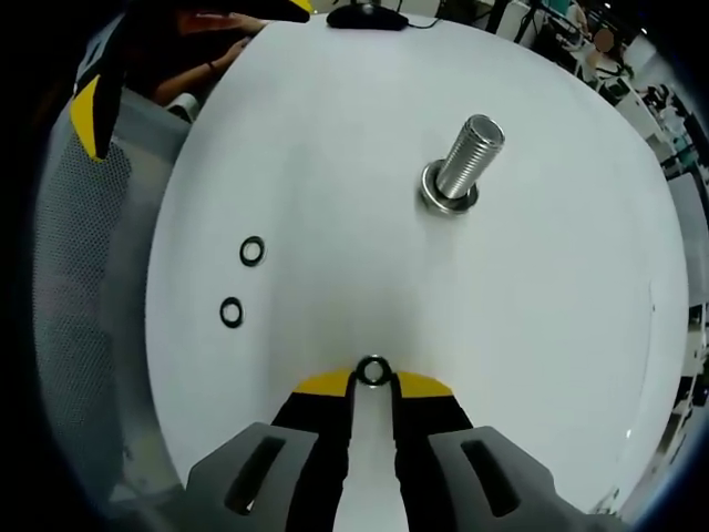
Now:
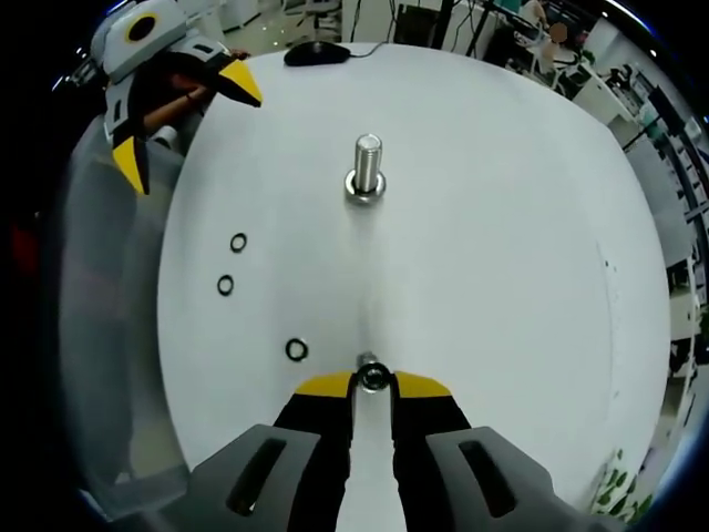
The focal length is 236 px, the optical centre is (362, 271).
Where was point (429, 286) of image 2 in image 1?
[509, 337]
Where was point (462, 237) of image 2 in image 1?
[549, 274]
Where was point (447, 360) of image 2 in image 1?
[508, 423]
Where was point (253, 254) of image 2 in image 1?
[273, 270]
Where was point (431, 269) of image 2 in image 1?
[515, 316]
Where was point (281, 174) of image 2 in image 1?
[322, 154]
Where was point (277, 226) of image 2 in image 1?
[312, 231]
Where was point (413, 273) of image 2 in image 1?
[495, 319]
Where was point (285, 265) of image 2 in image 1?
[321, 293]
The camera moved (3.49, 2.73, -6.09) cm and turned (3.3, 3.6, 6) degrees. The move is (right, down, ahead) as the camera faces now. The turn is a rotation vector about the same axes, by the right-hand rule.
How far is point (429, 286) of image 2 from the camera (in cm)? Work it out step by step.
Match in image 1: (509, 337)
Lens distortion: too large to triangulate
Depth by eye ≈ 18.9 cm
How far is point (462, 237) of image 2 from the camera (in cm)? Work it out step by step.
Match in image 1: (549, 274)
Lens distortion: too large to triangulate
Depth by eye ≈ 20.0 cm
